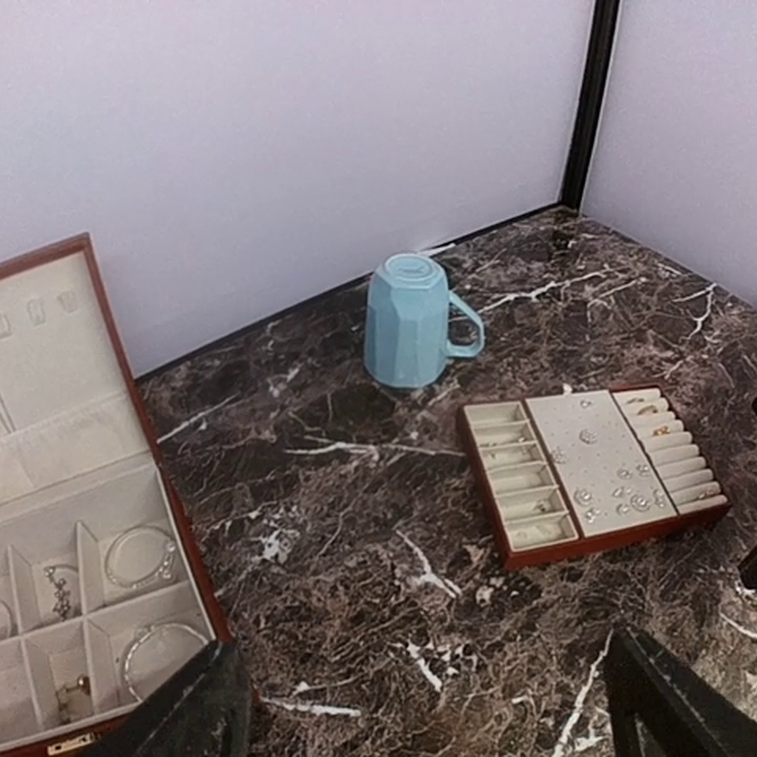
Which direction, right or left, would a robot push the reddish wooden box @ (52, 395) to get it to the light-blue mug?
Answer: Right
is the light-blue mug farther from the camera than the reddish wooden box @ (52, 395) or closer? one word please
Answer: Farther
